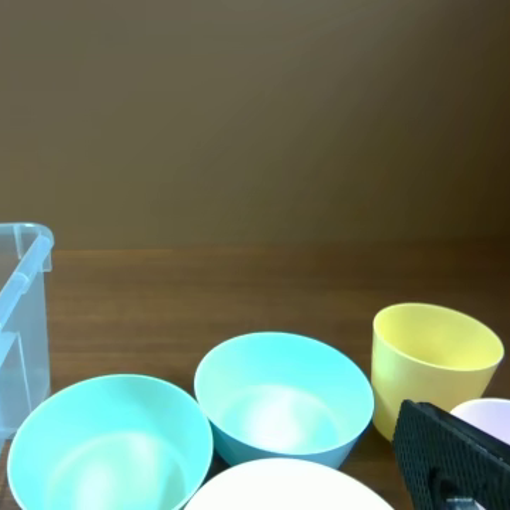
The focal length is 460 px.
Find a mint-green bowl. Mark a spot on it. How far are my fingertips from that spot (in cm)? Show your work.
Where the fingertips would meet: at (186, 422), depth ≈ 9.5 cm
Mint-green bowl: at (111, 452), depth ≈ 31.6 cm
Forward = object depth - fingertip depth = 31.6 - 9.5 = 22.1 cm
Right of the fingertips ≈ -5.2 cm
Down from the fingertips ≈ 10.3 cm
Distance = √(forward² + right² + down²) = √(22.1² + (-5.2)² + 10.3²) = 24.9 cm
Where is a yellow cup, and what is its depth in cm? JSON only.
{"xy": [438, 349], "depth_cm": 33.8}
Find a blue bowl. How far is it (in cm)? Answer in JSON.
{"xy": [284, 394], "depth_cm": 36.6}
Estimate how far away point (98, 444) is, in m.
0.319
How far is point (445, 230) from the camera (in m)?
0.656
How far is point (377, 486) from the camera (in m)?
0.295
